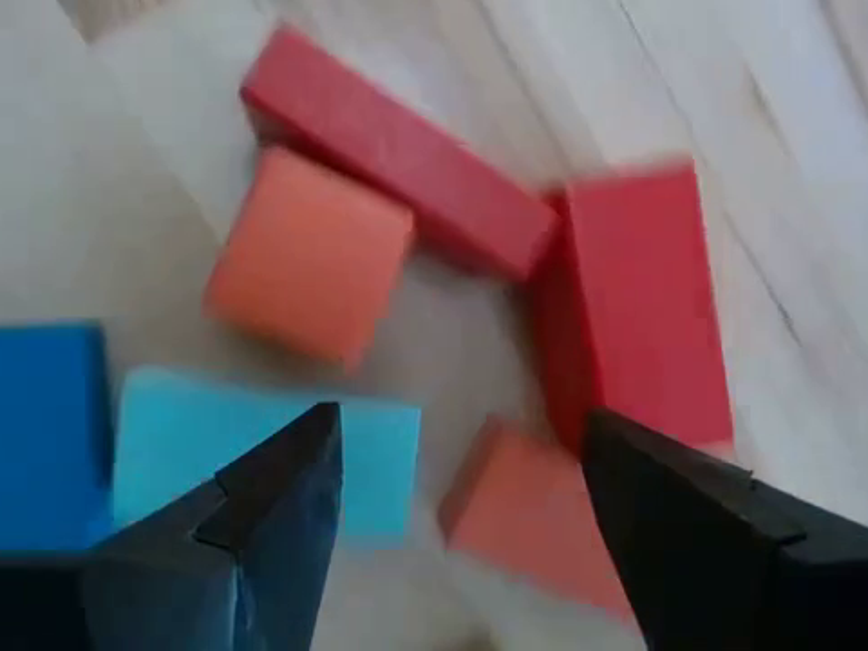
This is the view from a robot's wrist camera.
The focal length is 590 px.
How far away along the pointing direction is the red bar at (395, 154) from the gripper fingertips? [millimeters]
12 millimeters
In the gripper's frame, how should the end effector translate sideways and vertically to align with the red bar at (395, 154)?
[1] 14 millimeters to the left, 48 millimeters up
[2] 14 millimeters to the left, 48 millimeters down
1
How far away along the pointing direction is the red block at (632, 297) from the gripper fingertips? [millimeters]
13 millimeters
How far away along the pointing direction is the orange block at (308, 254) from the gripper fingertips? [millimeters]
6 millimeters
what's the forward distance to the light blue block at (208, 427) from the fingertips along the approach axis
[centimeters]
0.8 centimeters
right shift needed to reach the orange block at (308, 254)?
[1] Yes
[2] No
2
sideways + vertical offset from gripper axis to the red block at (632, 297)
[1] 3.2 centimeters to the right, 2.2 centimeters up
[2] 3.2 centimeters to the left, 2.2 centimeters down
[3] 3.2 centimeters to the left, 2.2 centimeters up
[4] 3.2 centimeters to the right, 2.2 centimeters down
1
